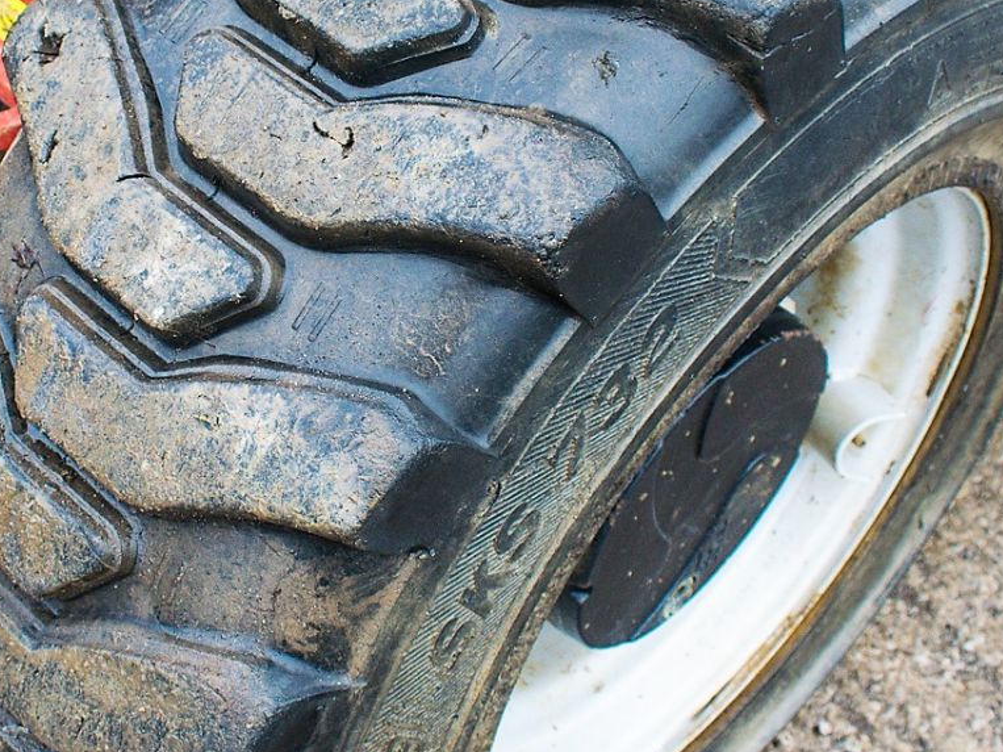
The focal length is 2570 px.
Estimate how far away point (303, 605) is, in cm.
108.1
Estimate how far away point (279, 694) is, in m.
1.08
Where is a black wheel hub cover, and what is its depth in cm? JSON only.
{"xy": [702, 485], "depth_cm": 133.9}
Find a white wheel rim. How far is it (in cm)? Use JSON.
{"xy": [785, 551], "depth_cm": 149.4}
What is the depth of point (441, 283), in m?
1.07
